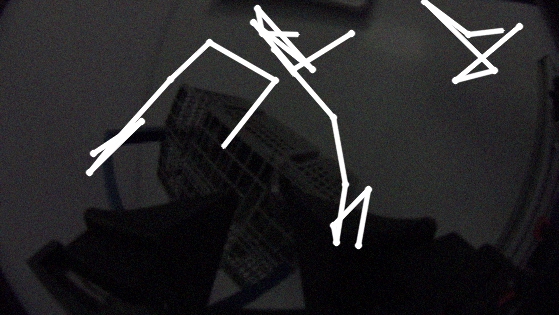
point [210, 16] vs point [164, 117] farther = point [164, 117]
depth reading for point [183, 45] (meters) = 0.430
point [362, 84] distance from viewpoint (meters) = 0.213
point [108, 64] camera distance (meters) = 0.403
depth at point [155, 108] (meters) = 0.515
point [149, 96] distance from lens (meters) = 0.547
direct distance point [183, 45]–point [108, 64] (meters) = 0.258
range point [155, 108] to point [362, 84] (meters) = 0.551
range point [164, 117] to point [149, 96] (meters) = 0.153
